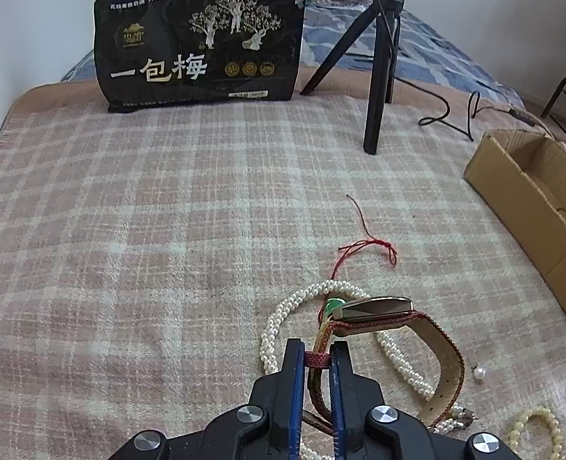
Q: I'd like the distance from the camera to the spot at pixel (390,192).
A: Depth: 29.8 cm.
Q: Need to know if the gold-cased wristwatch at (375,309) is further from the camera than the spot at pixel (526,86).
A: no
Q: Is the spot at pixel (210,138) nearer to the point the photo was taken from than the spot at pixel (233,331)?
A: no
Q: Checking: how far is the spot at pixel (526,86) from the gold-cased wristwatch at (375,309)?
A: I'd say 229.2 cm.
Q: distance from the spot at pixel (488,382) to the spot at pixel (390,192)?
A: That's roughly 18.9 cm.
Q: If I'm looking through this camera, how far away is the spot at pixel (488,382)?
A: About 18.5 cm.
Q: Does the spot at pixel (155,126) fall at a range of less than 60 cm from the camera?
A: yes
